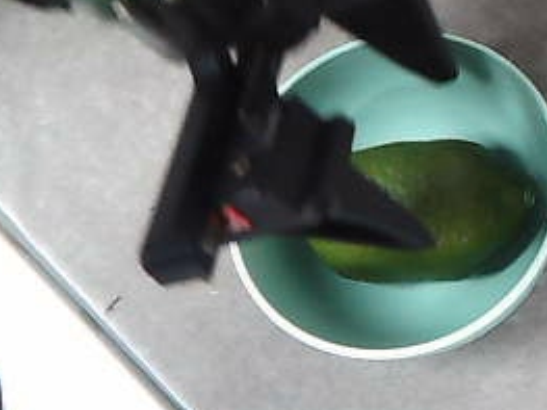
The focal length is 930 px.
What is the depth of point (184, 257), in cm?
23.6
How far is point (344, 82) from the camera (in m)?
0.358
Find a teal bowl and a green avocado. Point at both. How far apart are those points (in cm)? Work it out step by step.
Teal bowl: at (491, 107), depth ≈ 34.3 cm
Green avocado: at (464, 190), depth ≈ 32.3 cm
Difference in the image plane ≈ 3.3 cm
Depth difference = 34.3 - 32.3 = 2.0 cm
Straight-line distance = √(difference in the image plane² + depth difference²) = √(3.3² + 2.0²) = 3.9 cm
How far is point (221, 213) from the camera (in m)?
0.249
